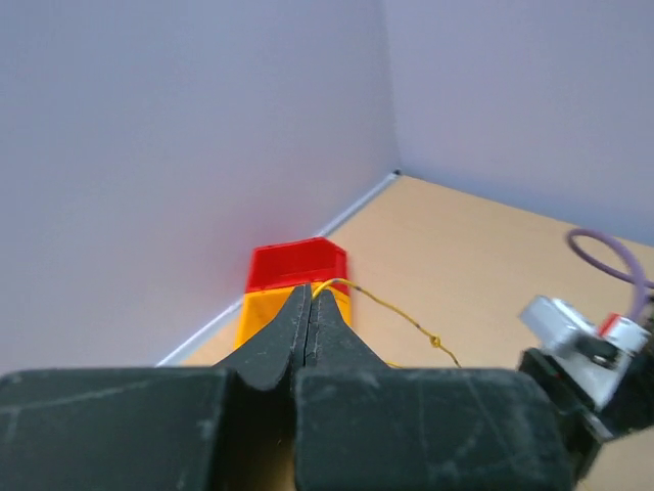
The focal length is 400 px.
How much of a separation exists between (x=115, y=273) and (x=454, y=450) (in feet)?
2.23

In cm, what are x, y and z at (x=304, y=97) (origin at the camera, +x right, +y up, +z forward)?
(-4.9, 28.9, 75.2)

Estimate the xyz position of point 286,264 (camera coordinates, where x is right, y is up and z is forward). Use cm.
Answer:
(-8.7, -2.6, 80.6)

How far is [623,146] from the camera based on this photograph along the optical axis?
65.4cm

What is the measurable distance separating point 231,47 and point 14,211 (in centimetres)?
37.9

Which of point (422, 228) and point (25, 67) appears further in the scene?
point (422, 228)

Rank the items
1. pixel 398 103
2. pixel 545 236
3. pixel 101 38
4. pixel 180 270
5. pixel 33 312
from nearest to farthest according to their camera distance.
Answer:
1. pixel 101 38
2. pixel 33 312
3. pixel 180 270
4. pixel 545 236
5. pixel 398 103

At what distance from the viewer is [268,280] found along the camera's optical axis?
80.2 cm

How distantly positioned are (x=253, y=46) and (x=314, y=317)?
0.65m

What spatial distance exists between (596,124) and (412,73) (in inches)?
14.56

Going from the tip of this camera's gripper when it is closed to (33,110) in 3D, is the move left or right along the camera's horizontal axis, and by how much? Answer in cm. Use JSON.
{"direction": "left", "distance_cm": 34.9}

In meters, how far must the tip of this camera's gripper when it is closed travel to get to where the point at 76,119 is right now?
0.51

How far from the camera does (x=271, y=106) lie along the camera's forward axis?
0.71 m

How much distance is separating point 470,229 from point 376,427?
32.98 inches

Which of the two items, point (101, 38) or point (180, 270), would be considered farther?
point (180, 270)

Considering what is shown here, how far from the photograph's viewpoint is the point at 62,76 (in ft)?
1.58

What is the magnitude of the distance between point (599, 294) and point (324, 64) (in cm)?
62.7

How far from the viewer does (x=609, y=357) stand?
270 mm

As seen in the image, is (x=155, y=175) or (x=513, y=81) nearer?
(x=155, y=175)

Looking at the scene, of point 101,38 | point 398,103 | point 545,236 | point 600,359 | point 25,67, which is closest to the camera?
point 600,359

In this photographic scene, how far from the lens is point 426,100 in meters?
0.87

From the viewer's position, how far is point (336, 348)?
0.09 m

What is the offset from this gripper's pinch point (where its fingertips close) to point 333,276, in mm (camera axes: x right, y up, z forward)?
(13, -32, 612)

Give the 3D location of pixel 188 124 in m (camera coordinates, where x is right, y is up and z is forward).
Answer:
(-0.218, 0.196, 0.613)

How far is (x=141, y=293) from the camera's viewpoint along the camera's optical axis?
0.66 m

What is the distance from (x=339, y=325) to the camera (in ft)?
0.34

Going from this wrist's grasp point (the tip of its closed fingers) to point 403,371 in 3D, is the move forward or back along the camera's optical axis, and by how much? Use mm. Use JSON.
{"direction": "back", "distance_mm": 115}
